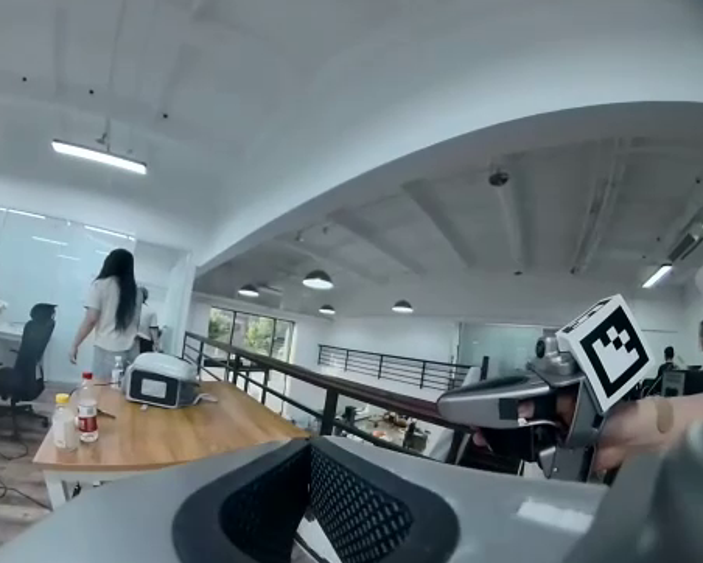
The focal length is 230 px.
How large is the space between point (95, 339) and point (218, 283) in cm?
549.7

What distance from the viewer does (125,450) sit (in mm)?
399

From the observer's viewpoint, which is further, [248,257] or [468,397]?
[248,257]

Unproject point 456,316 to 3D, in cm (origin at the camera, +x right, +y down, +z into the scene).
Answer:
(284.1, 88.0, 617.7)

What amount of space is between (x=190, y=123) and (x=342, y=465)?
3.811 m

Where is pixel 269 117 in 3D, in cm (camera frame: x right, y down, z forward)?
(-91.1, -205.0, 253.5)

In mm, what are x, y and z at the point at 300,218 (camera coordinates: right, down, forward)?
(-406, -530, 1912)

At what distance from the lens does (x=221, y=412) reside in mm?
914

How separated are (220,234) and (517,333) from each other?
744.3 cm

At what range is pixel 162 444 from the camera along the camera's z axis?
514 mm

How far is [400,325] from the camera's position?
282.33 inches

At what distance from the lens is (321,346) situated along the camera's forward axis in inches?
329.39

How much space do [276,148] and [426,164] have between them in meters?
1.925

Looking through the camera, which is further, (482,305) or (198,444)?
(482,305)

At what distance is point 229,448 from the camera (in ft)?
2.064

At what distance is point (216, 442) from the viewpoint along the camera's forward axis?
2.110 ft

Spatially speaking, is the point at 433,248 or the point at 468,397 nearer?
the point at 468,397

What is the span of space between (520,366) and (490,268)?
109.76 inches

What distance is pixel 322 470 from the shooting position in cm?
8.4

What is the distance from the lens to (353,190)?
1523mm

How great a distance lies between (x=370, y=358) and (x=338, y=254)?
140.12 inches

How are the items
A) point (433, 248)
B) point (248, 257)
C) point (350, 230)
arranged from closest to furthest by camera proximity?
point (350, 230) → point (433, 248) → point (248, 257)

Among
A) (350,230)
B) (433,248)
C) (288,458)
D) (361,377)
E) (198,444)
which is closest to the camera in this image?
(288,458)
